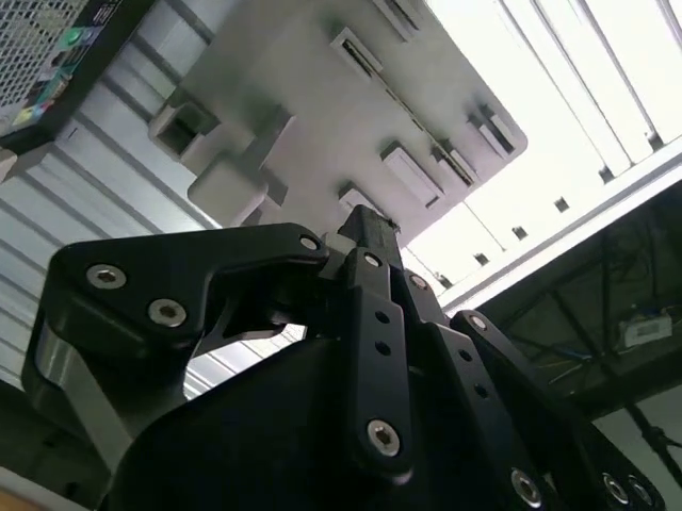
[INFO] the tray at <320, 137> z distance from camera: 12.7 inches
[INFO] the point at <223, 428> distance from lens: 2.5 inches
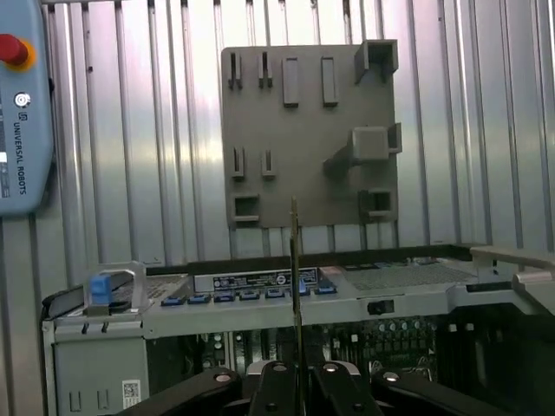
[INFO] the point at <388, 256> z distance from camera: 15.9 inches
[INFO] the point at <461, 157> distance from lens: 16.7 inches
